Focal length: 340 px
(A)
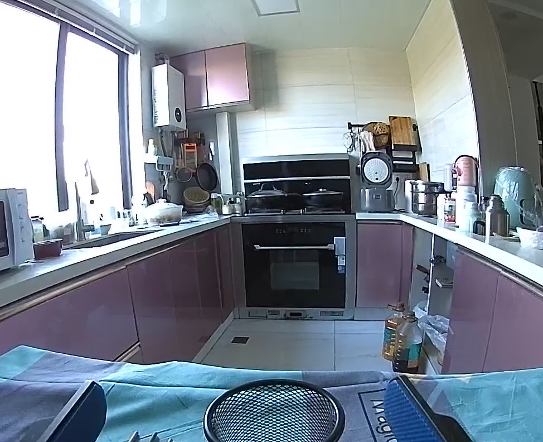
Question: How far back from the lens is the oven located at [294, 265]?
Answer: Maybe 243 cm.

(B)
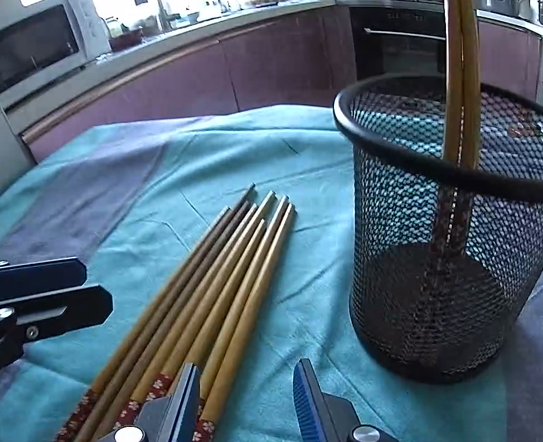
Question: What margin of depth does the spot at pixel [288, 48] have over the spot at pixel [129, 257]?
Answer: It's 124 cm farther away.

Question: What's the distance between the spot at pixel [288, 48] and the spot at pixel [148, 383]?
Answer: Around 159 cm.

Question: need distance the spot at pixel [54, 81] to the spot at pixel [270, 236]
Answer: ~85 cm

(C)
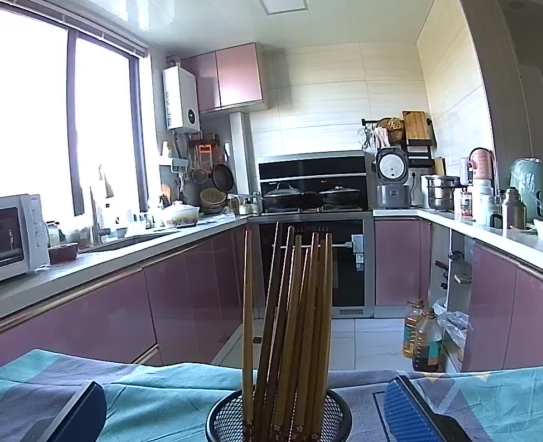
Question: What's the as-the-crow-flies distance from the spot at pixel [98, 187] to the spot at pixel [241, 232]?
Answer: 117 cm or so.

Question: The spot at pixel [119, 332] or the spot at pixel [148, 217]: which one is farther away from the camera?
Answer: I think the spot at pixel [148, 217].

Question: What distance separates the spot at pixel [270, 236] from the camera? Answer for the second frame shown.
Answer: Around 20 cm.

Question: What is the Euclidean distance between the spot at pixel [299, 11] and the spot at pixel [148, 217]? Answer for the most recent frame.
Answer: approx 181 cm

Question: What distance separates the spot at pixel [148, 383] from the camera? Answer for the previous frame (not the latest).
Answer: Close to 13 cm.

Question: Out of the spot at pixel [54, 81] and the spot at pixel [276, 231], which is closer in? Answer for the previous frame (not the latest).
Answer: Going with the spot at pixel [276, 231].

